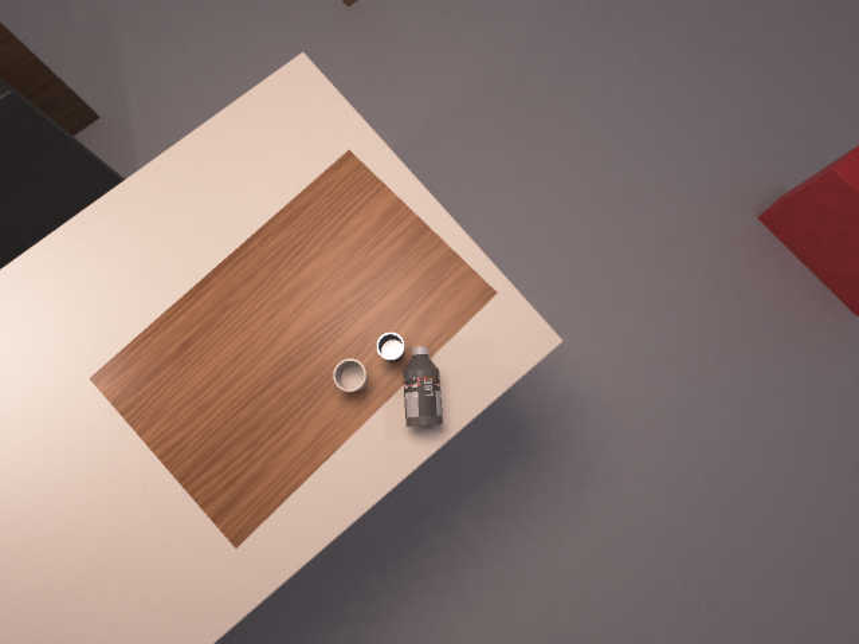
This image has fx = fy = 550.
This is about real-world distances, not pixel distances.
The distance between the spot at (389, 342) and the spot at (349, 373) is 9.3 cm.
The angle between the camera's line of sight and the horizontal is 79°.
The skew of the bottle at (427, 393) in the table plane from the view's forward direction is 3°.
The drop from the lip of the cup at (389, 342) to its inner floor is 5.9 cm.
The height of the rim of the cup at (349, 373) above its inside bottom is 5.4 cm.
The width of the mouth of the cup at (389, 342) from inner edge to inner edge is 4.4 cm.
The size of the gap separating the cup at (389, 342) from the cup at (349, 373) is 3.4 cm.
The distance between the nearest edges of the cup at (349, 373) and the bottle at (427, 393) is 6.4 cm.
